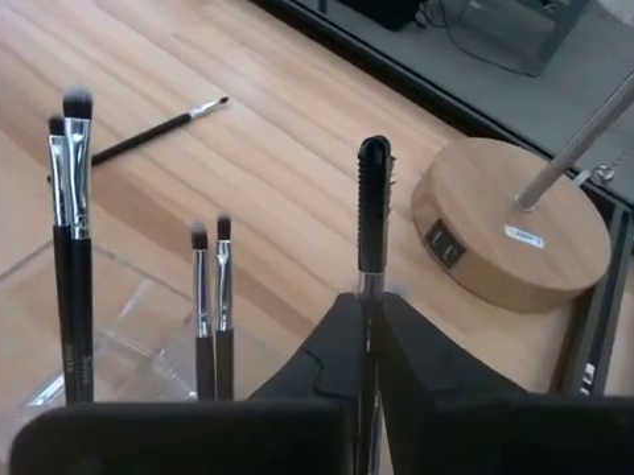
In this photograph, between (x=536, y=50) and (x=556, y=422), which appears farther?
(x=536, y=50)

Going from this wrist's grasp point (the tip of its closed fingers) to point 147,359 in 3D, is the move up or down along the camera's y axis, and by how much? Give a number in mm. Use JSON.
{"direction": "down", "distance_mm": 42}

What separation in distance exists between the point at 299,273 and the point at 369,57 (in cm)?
24.9

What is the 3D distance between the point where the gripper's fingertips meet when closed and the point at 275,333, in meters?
0.139

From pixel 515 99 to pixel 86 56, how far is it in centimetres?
219.8

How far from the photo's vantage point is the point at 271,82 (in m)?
0.372

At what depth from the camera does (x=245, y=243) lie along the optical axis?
0.269 meters

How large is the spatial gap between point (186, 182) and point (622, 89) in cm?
26.2

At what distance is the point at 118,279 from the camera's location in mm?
237

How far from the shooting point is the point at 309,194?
30.5 centimetres

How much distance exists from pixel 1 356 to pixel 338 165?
0.774ft

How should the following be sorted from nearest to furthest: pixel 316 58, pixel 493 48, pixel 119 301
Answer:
pixel 119 301 → pixel 316 58 → pixel 493 48

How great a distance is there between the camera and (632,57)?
275.0 centimetres

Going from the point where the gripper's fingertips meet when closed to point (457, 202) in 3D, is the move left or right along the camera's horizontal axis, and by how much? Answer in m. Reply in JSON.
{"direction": "right", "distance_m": 0.083}

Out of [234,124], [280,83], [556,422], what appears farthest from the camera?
[280,83]

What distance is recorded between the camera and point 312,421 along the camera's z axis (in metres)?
0.035

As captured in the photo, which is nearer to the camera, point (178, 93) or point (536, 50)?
point (178, 93)

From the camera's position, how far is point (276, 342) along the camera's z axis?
0.236 metres

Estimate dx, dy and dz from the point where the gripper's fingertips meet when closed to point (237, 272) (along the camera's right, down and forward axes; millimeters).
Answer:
(-60, 2, 147)

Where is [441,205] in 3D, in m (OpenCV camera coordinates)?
(0.083, -0.022, 0.285)

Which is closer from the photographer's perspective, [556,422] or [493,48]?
[556,422]

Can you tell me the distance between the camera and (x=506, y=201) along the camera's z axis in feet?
0.989

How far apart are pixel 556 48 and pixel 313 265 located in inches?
115.13

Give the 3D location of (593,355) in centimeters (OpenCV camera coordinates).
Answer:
(16.9, 7.2, 25.6)

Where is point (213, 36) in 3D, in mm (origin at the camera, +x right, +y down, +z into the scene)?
(-95, -184, 394)

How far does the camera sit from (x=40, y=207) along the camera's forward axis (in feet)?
0.825

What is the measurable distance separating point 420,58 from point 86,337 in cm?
228.6
